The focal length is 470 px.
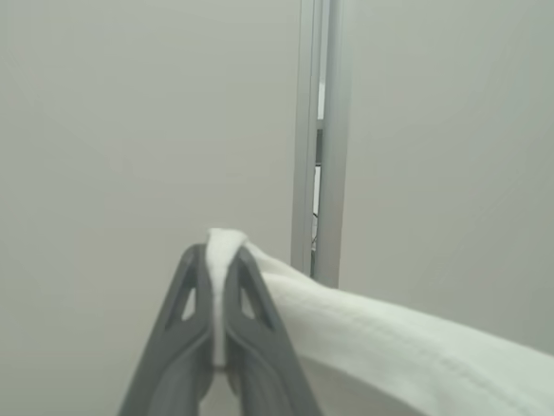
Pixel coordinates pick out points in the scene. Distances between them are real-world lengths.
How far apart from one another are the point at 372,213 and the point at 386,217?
2.3 centimetres

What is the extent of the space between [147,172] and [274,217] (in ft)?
0.650

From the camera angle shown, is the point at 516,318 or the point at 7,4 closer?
the point at 7,4

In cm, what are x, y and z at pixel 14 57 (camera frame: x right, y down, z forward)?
(-37.1, -21.4, 62.1)

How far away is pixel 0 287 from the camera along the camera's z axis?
0.657 m

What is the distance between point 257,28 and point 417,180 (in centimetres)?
32.4

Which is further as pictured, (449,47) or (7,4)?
(449,47)

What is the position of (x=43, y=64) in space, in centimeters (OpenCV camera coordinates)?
(-33.2, -20.5, 62.8)

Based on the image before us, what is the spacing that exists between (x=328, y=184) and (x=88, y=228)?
361 millimetres

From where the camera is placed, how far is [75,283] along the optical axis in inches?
26.46

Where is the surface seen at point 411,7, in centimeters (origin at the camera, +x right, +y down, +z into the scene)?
(19.3, -29.1, 69.2)

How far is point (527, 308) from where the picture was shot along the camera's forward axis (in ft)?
2.492

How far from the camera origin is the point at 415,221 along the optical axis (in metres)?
0.732

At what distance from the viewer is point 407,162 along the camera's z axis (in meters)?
0.720

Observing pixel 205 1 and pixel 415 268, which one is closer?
pixel 205 1

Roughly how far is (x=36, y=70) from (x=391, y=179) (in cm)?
54.0

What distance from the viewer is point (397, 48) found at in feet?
2.291

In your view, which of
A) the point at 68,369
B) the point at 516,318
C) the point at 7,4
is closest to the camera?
the point at 7,4

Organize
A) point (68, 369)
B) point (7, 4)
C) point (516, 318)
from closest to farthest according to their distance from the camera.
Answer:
1. point (7, 4)
2. point (68, 369)
3. point (516, 318)

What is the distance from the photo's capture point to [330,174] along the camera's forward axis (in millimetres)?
712

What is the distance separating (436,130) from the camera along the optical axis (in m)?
0.718

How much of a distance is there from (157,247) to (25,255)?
0.196 m

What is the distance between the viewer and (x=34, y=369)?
0.679 m
